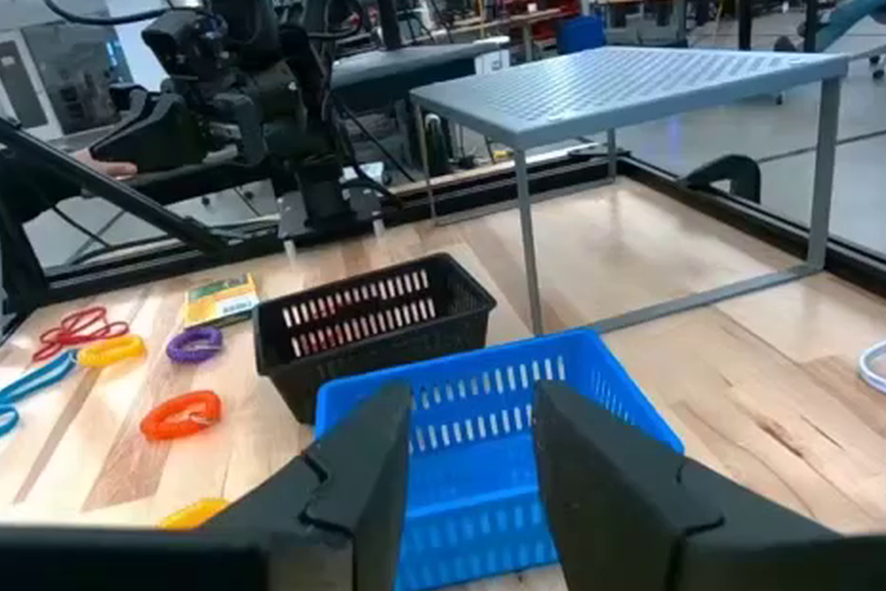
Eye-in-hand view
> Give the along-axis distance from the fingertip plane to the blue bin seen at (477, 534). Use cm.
Close to 10.6 centimeters.
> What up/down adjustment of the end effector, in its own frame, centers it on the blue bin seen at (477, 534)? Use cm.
The blue bin seen at (477, 534) is 12.3 centimeters down.
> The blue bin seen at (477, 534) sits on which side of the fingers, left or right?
For the blue bin seen at (477, 534), it's right.
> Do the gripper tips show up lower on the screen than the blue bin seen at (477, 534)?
No.
